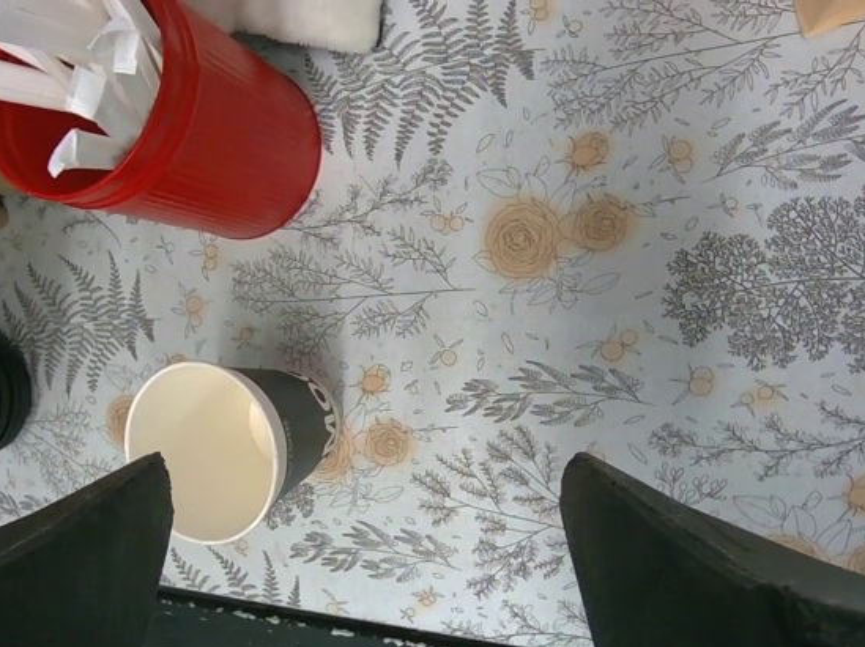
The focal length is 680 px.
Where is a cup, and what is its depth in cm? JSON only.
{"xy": [238, 424], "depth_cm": 39.3}
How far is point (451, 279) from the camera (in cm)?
39.1
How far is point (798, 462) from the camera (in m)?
0.34
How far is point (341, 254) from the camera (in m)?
0.41
